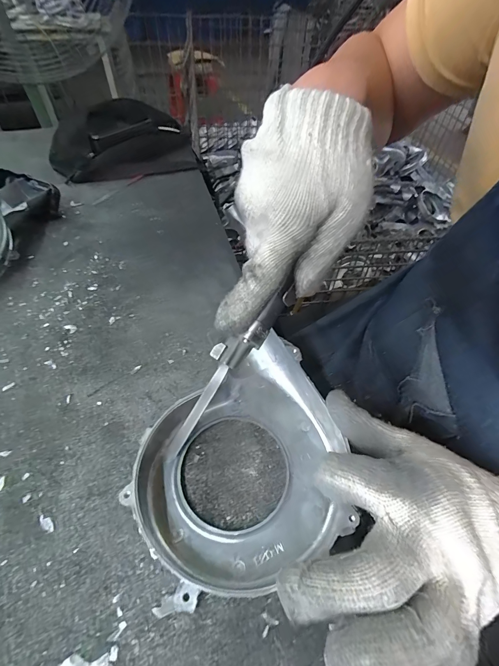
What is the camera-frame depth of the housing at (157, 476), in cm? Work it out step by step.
Edges: (271, 330), (159, 617)
Actual span across the line of sight ≈ 23.9 cm
Span in pixels = sqrt((271 - 159)^2 + (617 - 330)^2) = 308 px
Focal length ≈ 310 px
Depth = focal length * actual span / span in pixels = 310 * 23.9 / 308 = 24.1 cm
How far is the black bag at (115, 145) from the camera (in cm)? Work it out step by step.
Edges: (49, 155), (190, 135)
Actual span across the line of sight ≈ 27.1 cm
Span in pixels = sqrt((190 - 49)^2 + (155 - 135)^2) = 142 px
Depth = focal length * actual span / span in pixels = 310 * 27.1 / 142 = 59.2 cm
